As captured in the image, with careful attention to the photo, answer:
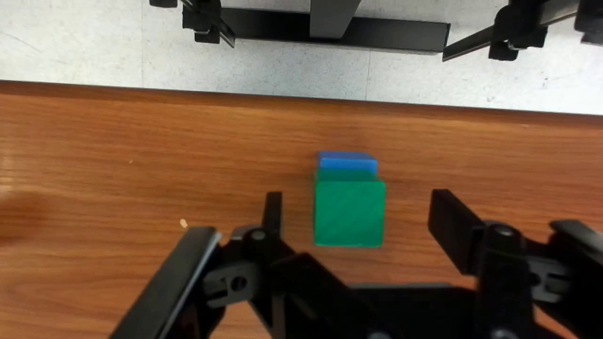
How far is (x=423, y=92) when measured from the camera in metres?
0.942

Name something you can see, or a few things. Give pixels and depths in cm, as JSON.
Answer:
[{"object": "green block", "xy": [349, 213], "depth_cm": 14.5}]

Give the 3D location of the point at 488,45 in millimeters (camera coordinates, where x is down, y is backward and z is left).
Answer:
(-119, -328, -177)

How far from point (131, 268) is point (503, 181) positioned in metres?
0.236

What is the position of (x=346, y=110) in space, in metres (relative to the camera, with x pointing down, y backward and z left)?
(-0.035, -0.202, -0.026)

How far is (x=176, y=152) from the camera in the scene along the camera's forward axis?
208 mm

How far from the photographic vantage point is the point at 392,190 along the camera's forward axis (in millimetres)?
208

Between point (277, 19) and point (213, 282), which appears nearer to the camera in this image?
point (213, 282)

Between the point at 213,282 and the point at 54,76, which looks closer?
the point at 213,282

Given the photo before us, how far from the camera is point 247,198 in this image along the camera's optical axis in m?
0.211

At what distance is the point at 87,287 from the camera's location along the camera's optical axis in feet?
0.731

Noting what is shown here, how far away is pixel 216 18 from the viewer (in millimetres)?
306

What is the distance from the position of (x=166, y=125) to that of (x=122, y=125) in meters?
0.027

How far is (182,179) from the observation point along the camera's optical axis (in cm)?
21.0

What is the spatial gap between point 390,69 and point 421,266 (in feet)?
2.664

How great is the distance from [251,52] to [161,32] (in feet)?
0.834

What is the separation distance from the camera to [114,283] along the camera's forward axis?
0.222 m

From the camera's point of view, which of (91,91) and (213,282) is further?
(91,91)
